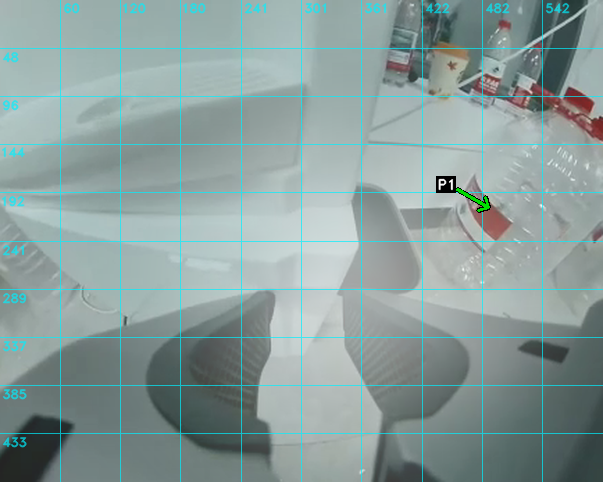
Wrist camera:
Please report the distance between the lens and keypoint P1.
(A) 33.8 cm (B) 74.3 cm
A
